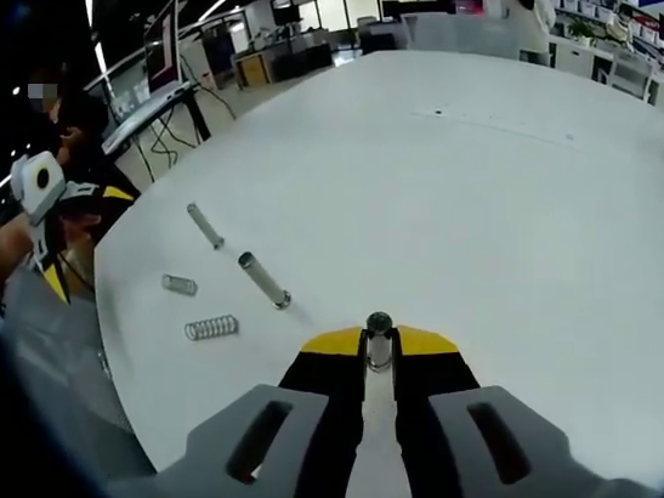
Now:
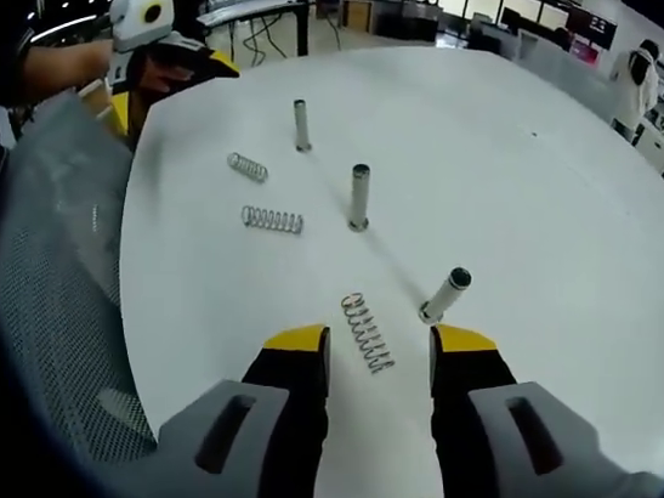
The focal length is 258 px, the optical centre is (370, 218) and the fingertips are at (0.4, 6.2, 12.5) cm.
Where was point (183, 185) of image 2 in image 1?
[138, 321]
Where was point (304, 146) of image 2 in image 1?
[217, 242]
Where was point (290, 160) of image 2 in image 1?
[211, 262]
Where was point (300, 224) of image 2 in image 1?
[234, 322]
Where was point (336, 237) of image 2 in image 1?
[267, 322]
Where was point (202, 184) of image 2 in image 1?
[150, 314]
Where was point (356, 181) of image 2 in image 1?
[248, 270]
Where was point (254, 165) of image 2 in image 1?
[183, 282]
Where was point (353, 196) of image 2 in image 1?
[256, 282]
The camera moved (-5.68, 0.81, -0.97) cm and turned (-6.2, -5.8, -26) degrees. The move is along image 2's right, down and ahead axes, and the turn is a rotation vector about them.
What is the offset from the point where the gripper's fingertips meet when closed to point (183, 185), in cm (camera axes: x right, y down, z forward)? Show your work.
Same point in image 1: (138, 321)
Lens distortion: too large to triangulate
Estimated depth ≈ 22.3 cm
Right of the camera ≈ -20.1 cm
Down from the camera ≈ -3.6 cm
Offset = (right, down, depth) - fingertips = (-20.1, -3.6, 22.3) - (0.4, 6.2, 12.5) = (-20.5, -9.8, 9.8) cm
Between the fingers? no
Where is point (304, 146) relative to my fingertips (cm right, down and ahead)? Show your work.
Same point in image 1: (217, 242)
Lens distortion: too large to triangulate
Estimated depth ≈ 26.2 cm
Right of the camera ≈ -7.1 cm
Down from the camera ≈ -7.7 cm
Offset = (right, down, depth) - fingertips = (-7.1, -7.7, 26.2) - (0.4, 6.2, 12.5) = (-7.5, -13.9, 13.7) cm
Between the fingers? no
